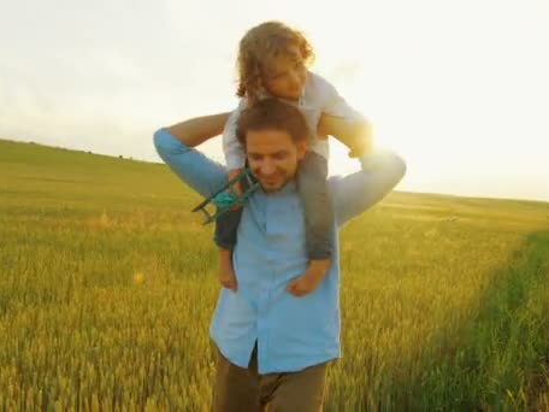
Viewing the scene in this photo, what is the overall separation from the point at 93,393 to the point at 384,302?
3520mm

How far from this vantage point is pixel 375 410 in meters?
3.25

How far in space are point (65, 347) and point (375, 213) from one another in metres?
31.9

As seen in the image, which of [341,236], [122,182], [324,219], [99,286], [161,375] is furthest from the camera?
[122,182]

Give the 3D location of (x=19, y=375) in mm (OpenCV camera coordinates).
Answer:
(-1383, 919, 3249)

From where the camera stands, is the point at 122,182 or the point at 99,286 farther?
the point at 122,182

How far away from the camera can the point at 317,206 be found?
2.27 metres

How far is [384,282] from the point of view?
7.49m

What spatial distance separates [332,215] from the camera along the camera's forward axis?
2.32m

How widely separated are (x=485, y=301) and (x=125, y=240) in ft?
22.5

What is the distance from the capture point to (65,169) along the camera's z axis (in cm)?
6283

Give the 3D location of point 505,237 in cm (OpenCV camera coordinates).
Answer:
(749, 104, 1962)

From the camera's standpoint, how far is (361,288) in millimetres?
6782

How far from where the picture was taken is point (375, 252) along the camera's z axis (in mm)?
11532

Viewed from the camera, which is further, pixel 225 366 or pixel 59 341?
pixel 59 341

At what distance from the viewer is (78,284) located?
640 centimetres

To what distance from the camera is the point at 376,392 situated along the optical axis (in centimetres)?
340

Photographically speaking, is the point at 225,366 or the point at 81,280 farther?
the point at 81,280

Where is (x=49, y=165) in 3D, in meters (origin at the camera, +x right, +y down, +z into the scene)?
(-24.42, -4.39, 65.09)

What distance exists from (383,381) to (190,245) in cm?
795

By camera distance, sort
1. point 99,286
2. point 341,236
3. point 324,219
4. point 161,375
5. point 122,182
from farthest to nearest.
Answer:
point 122,182, point 341,236, point 99,286, point 161,375, point 324,219

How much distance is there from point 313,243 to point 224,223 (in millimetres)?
407

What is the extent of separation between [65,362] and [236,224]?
5.80ft
